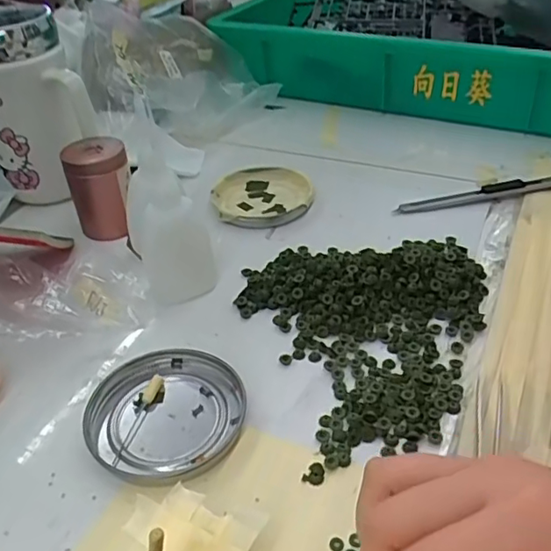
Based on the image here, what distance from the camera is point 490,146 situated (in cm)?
52.8

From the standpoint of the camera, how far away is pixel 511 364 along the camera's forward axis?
0.982 ft

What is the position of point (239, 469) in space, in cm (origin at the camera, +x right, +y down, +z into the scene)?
(-1.7, 9.1, 26.9)

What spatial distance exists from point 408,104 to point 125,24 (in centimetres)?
28.2

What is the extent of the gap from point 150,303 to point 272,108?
32.6 cm

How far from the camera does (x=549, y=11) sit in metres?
0.552

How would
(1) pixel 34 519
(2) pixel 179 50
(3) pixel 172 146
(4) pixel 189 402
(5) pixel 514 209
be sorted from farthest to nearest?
(2) pixel 179 50 → (3) pixel 172 146 → (5) pixel 514 209 → (4) pixel 189 402 → (1) pixel 34 519

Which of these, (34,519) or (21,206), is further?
(21,206)

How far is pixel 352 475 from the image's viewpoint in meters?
0.264

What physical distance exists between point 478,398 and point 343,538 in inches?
4.09

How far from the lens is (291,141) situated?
546mm

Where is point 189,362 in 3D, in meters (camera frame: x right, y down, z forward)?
(-0.049, 0.049, 0.323)

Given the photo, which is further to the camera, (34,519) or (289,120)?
(289,120)

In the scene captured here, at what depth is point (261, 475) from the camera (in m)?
0.266

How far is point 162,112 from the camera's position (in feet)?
1.707

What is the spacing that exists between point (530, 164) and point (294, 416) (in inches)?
13.10

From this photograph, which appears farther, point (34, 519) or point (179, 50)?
point (179, 50)

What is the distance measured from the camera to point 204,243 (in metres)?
0.348

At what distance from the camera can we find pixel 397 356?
1.048ft

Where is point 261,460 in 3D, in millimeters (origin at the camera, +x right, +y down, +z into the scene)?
(-6, 88, 273)

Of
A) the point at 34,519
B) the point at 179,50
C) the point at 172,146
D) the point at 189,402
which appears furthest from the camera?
the point at 179,50

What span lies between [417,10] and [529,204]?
332 mm

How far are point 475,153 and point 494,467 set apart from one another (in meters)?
0.399
